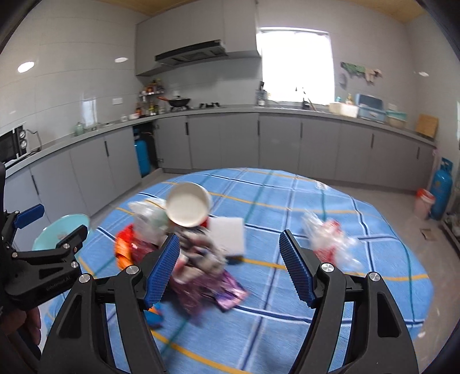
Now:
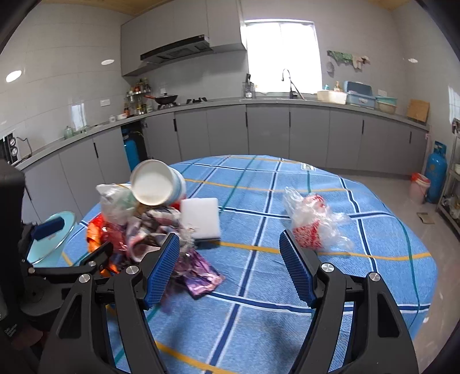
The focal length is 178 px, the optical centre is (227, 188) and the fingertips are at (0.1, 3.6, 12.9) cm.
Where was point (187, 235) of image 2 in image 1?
[220, 256]
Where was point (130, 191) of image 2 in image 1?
[164, 211]
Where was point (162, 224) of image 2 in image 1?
[197, 245]
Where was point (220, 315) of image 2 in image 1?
[247, 327]
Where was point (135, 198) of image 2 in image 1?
[168, 218]
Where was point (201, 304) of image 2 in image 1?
[230, 317]
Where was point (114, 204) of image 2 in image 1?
[149, 225]
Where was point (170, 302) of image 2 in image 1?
[201, 315]
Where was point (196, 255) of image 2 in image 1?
[223, 271]
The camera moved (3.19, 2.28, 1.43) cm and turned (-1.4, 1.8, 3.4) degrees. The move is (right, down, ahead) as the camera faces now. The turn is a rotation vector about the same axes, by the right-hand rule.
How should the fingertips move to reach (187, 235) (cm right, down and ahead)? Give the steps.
Match in image 1: (220, 256)
Lens distortion: too large to triangulate
Depth ≈ 17.2 cm
Right of the camera ≈ -4.1 cm
Down from the camera ≈ 4.7 cm
Offset = (right, down, depth) − fingertips = (-4.1, 4.7, 17.2) − (0.1, 3.6, 12.9) = (-4.2, 1.1, 4.3) cm
If I closed now, would that point be between the fingertips? no
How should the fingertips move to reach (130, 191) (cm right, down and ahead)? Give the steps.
Match in image 1: (164, 211)
Lens distortion: too large to triangulate
Depth ≈ 17.7 cm
Right of the camera ≈ -10.9 cm
Down from the camera ≈ 0.3 cm
Offset = (right, down, depth) − fingertips = (-10.9, 0.3, 17.7) − (0.1, 3.6, 12.9) = (-11.0, -3.3, 4.8) cm
If I closed now, would that point be between the fingertips? no
